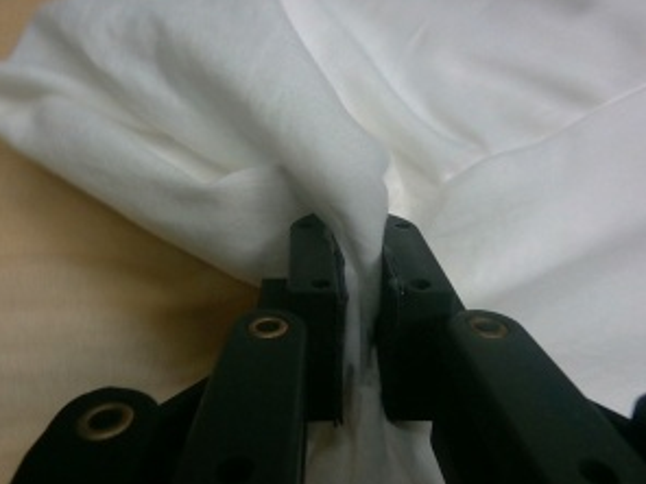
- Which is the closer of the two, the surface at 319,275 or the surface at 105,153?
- the surface at 319,275
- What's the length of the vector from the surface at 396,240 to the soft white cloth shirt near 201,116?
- approx. 5.7 cm
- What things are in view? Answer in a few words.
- White cloth, black gripper, tan surface
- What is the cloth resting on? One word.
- Table
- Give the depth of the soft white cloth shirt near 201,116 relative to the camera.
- approx. 11.4 cm
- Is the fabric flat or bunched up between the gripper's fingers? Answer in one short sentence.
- The fabric is bunched up between the fingers.
